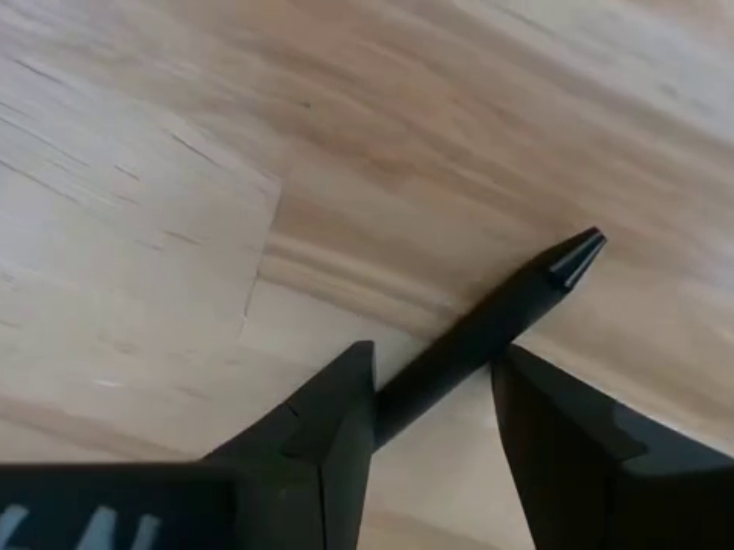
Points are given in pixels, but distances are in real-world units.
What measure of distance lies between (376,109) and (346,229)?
2.4cm

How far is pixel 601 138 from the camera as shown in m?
0.091

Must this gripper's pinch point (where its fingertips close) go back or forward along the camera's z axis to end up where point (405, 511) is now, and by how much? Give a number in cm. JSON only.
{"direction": "forward", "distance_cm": 2.3}

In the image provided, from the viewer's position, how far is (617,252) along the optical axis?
0.100 metres

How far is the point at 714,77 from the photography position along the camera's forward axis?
3.39 inches

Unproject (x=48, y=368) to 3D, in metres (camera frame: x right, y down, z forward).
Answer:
(-0.074, 0.022, 0.117)

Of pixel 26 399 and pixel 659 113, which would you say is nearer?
pixel 659 113

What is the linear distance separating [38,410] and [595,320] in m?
0.132

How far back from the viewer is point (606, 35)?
0.084 meters

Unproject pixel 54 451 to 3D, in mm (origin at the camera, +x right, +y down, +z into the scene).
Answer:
(-78, 44, 127)

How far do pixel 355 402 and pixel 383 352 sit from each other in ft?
0.123

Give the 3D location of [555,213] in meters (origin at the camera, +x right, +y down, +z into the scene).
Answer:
(0.038, -0.012, 0.097)

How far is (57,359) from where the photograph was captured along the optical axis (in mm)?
116

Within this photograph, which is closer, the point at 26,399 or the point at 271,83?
the point at 271,83

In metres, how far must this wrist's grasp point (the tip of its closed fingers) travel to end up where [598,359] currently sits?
0.037

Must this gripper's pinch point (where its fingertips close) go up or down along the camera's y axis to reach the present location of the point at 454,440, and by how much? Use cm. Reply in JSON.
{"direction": "down", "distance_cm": 2.2}

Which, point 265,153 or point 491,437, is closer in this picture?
point 265,153

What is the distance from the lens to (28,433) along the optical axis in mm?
125

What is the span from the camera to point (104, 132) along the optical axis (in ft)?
0.311

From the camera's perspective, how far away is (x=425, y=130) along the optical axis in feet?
0.303

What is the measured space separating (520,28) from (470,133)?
0.020 m

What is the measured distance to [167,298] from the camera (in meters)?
0.109

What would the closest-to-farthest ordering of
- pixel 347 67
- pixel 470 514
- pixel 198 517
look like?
pixel 198 517 < pixel 347 67 < pixel 470 514

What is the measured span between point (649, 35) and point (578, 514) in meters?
0.080

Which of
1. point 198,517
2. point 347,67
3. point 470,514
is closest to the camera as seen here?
point 198,517

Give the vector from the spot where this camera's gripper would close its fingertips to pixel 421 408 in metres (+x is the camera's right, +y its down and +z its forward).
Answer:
(-0.004, 0.011, 0.002)
